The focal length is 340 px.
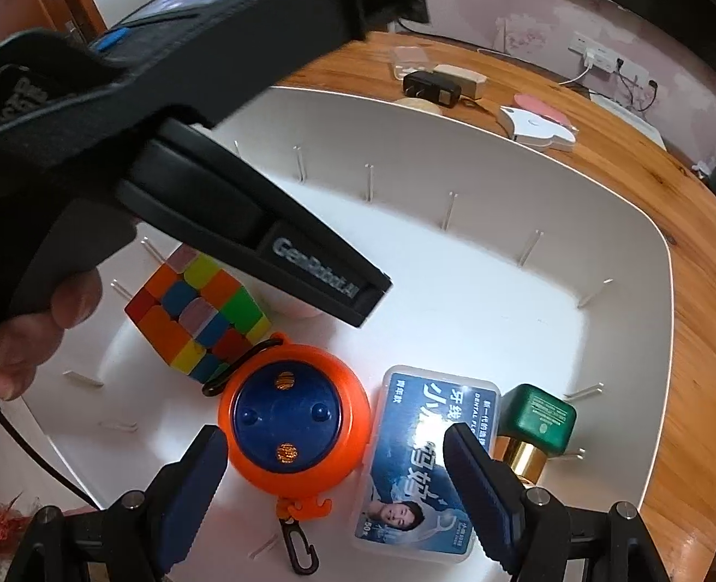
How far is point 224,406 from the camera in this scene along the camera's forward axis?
144 millimetres

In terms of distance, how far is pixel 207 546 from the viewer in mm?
132

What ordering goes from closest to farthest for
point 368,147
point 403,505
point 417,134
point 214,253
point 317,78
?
point 214,253
point 403,505
point 417,134
point 368,147
point 317,78

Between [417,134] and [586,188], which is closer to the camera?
[586,188]

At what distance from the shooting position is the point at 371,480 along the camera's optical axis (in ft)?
0.410

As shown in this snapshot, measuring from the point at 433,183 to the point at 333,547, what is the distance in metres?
0.215

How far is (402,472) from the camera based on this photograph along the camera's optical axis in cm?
12.5

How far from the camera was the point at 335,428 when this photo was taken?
0.445 feet

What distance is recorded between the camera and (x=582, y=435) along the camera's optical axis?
0.428 feet

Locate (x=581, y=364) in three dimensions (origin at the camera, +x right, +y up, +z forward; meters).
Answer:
(0.138, -0.039, 0.170)

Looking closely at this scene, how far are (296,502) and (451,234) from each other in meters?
0.186

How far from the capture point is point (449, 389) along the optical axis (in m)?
0.142

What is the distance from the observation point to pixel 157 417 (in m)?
0.171

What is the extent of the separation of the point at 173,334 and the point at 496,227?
19.3 centimetres

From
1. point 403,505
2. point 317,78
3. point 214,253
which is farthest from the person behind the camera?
point 317,78

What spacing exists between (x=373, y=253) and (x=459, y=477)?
157mm

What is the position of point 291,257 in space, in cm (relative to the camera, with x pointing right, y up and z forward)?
(-1.5, 0.8, 7.6)

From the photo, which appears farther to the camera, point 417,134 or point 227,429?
point 417,134

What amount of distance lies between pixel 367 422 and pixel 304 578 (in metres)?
0.095

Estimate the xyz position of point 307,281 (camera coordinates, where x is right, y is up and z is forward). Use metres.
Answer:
(-0.013, 0.002, 0.084)

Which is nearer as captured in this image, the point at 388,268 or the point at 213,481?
the point at 213,481

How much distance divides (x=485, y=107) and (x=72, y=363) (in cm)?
43.6

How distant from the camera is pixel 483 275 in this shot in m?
0.207
